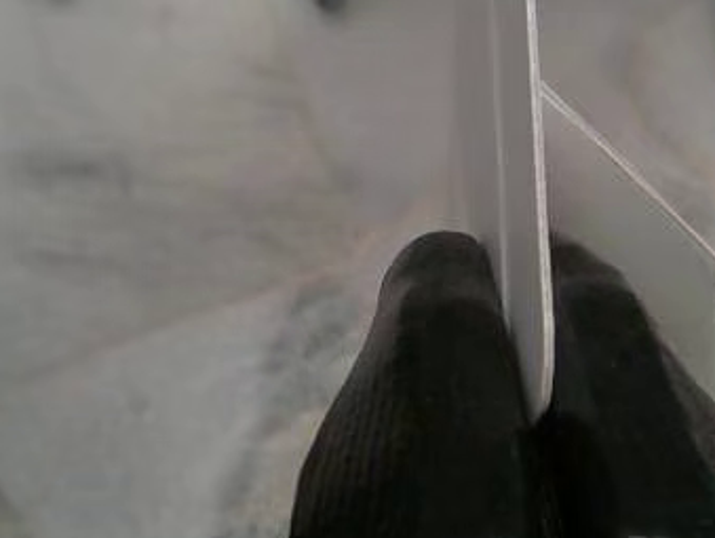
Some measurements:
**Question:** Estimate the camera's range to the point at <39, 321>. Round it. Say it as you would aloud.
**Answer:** Twenty-nine inches

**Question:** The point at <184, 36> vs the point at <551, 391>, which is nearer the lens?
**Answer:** The point at <551, 391>

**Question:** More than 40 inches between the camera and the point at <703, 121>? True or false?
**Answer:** False

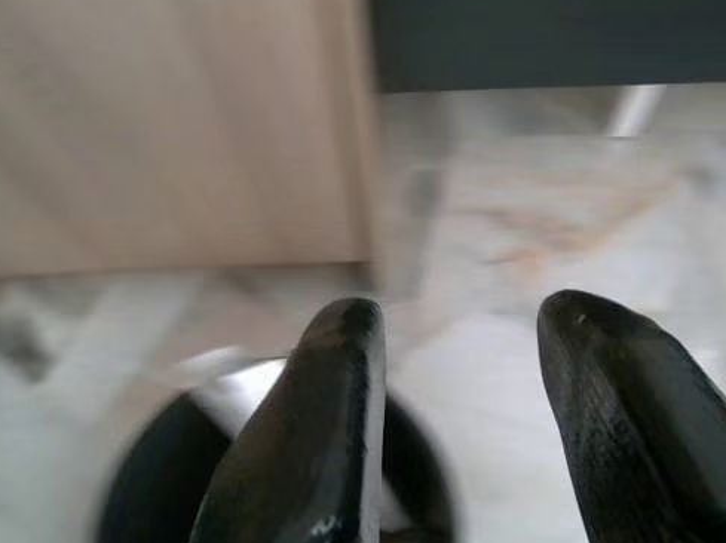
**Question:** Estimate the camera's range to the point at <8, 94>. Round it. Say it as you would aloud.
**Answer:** Twenty inches

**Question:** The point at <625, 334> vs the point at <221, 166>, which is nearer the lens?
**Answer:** The point at <625, 334>

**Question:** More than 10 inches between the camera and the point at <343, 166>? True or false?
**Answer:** True

